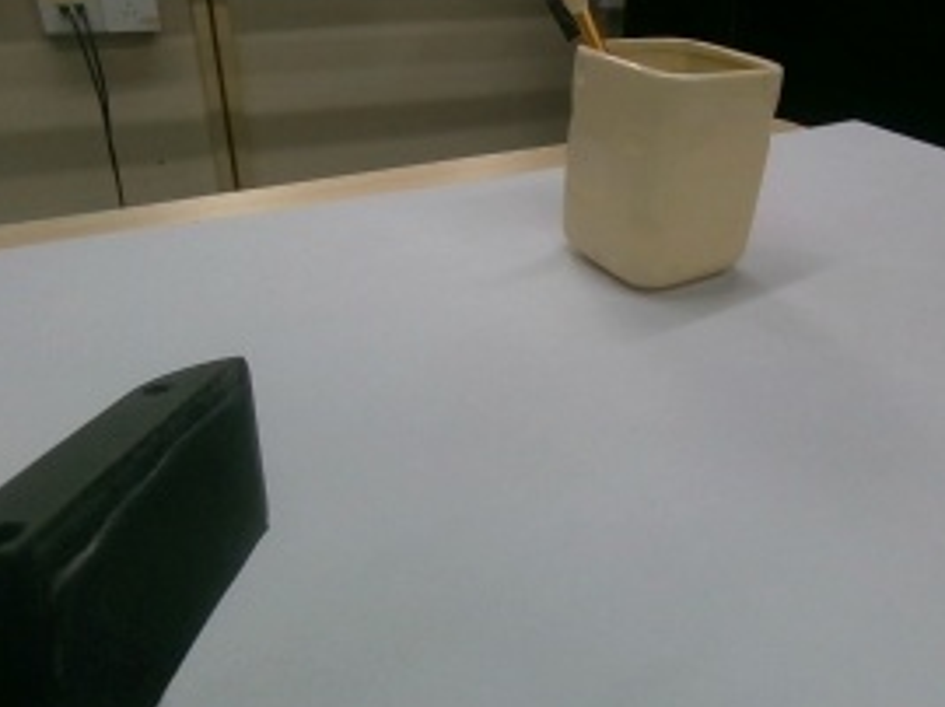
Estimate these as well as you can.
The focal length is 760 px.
Seen from the camera, the cream square cup lies at a depth of 33.6 cm.
For the cream square cup, the width is 9.7 cm.
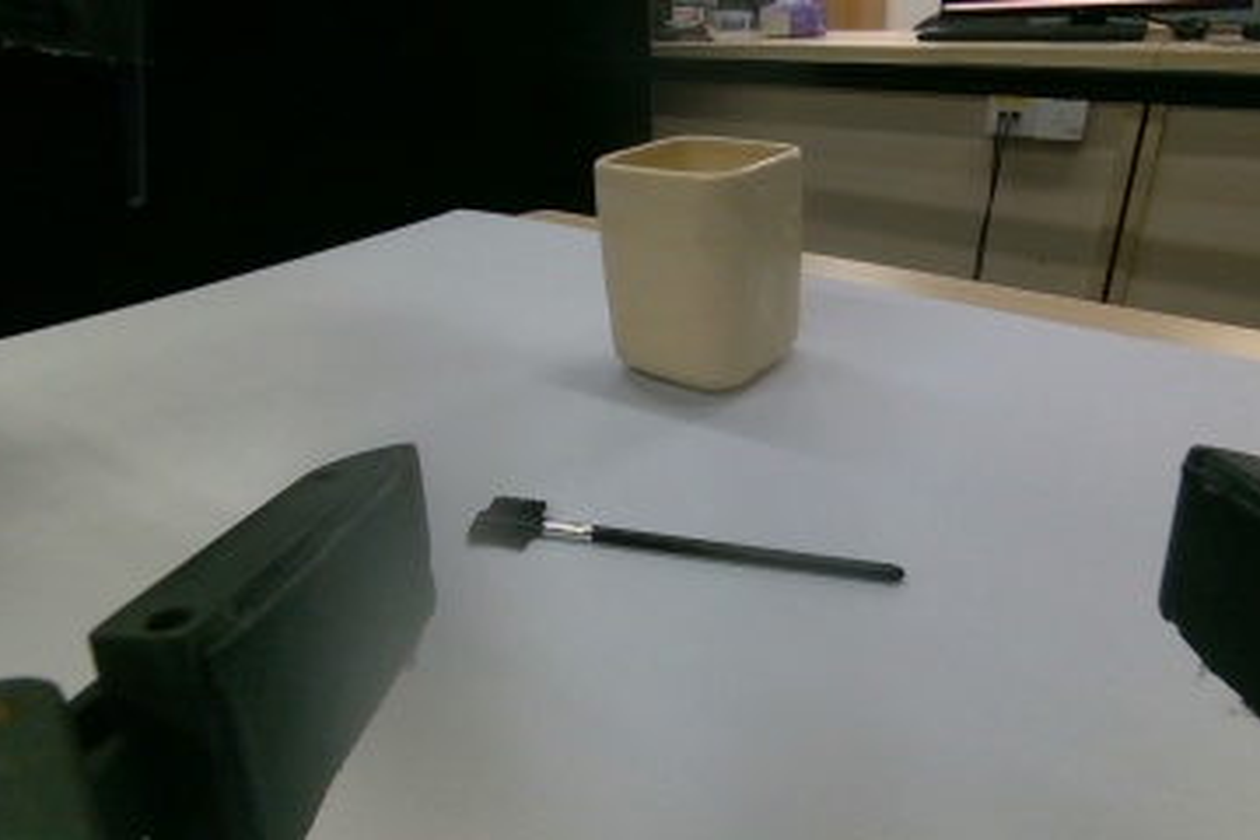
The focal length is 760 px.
Seen from the camera, the brush lies at a depth of 29.6 cm.
For the cup located at (694, 194), the width is 9.9 cm.
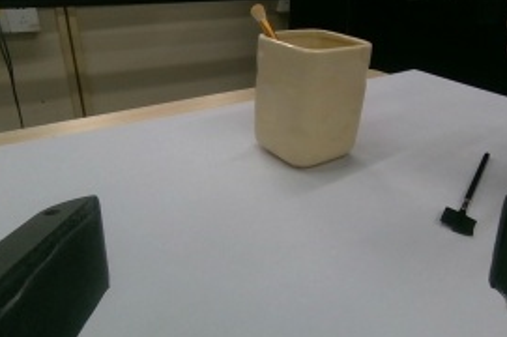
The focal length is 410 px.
Seen from the camera, the cup lies at a depth of 32.7 cm.
